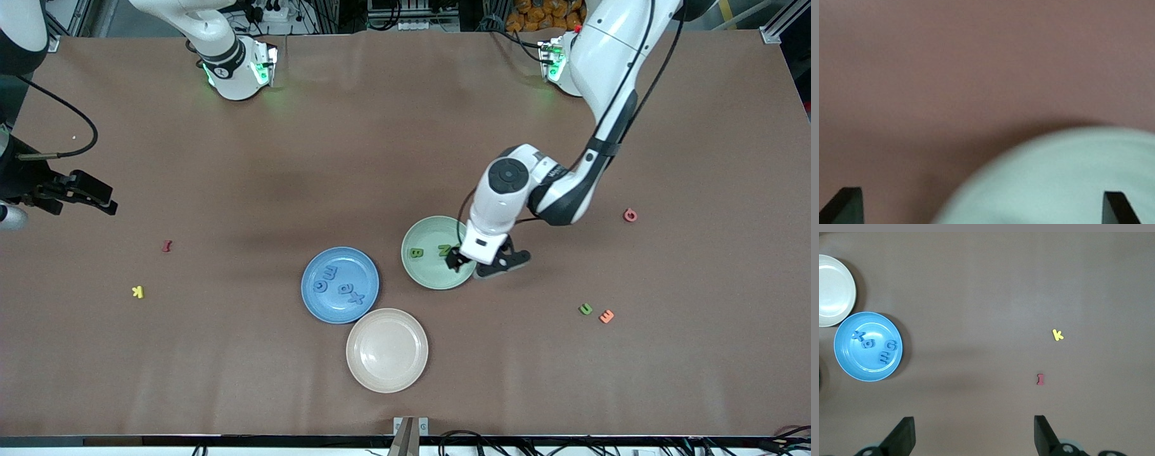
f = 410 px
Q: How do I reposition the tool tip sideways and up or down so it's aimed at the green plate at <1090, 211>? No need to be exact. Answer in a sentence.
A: I'd say 5 cm to the right and 3 cm down.
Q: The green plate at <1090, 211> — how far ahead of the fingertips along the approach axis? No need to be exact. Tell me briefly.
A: 6 cm from the fingertips.
